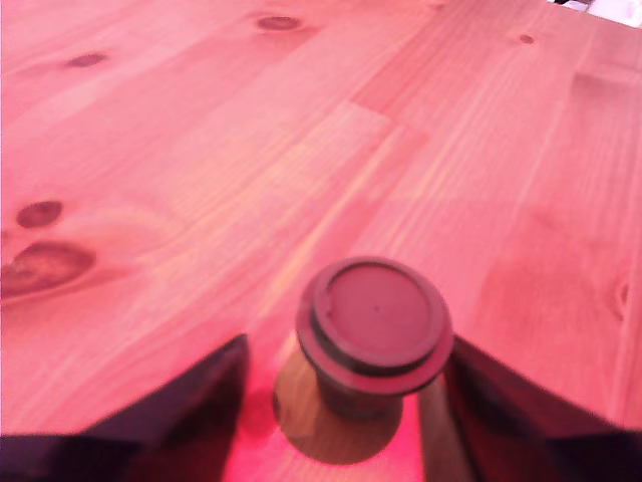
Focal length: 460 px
I need to know: is point (x=178, y=438) nearer the camera than point (x=243, y=420) is? yes
How far off is point (x=400, y=383) from whoever took this picture? Reply in plain English. Estimated at 9.2 centimetres.
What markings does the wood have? The wood has visible grain lines and several dark oval knots.
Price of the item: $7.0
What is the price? The price is $7.0.
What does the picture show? A round-topped object that looks like a lidded cup stands on a wooden surface between two dark, blurry gripper fingers, all under a reddish tint.
Depth estimate for point (x=260, y=62), please. Reply in plain English. About 24.8 centimetres from the camera.
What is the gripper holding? Nothing clearly gripped
Let me know the depth of the point near (x=373, y=331). Reply in plain English. Somewhere near 9.6 centimetres.
